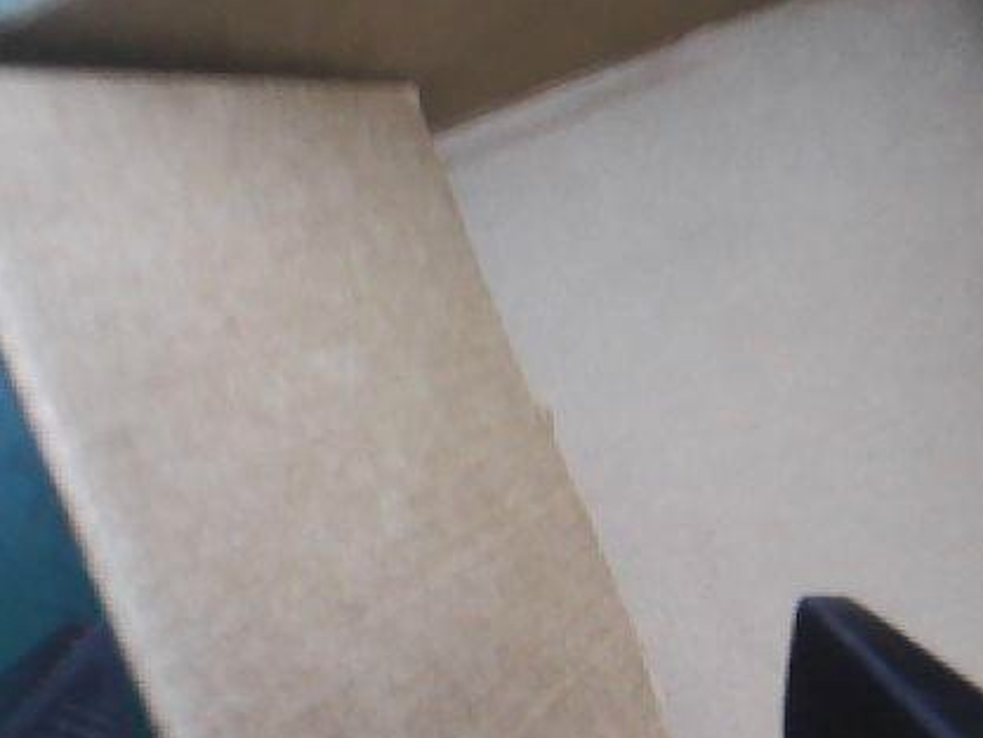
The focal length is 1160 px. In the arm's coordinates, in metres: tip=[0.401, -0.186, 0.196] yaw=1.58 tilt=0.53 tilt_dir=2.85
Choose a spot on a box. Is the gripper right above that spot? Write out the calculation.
Box: pixel (786, 159)
Going straight down, the gripper lands at: (360, 636)
Offset right in the image ≈ 0.091 m
Offset up in the image ≈ 0.095 m
Image right, in the arm's axes = (cos(yaw), sin(yaw)) = (cos(1.58), sin(1.58)) = (-0.009, 1.000)
Image up, in the arm's axes = (-sin(yaw), cos(yaw)) = (-1.000, -0.009)
Move = offset right * image right + offset up * image up = 0.091 * (-0.009, 1.000) + 0.095 * (-1.000, -0.009) = (-0.096, 0.090) m
New position = tip + move = (0.401, -0.186) + (-0.096, 0.090) = (0.305, -0.096) m
Distance to move = sqrt((-0.096)^2 + 0.090^2) = 0.132 m
Lined up (within 0.02 m)? 0.132 >= 0.02, so no
